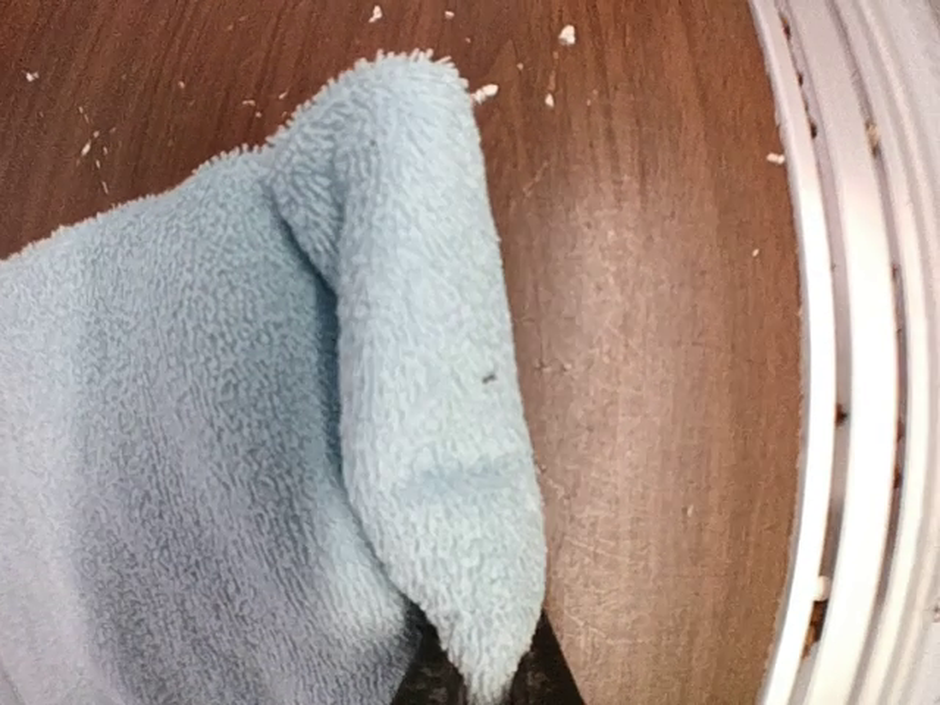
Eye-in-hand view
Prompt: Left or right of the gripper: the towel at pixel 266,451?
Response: The towel at pixel 266,451? left.

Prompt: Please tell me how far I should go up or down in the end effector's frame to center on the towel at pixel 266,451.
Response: Go 3.8 cm up.

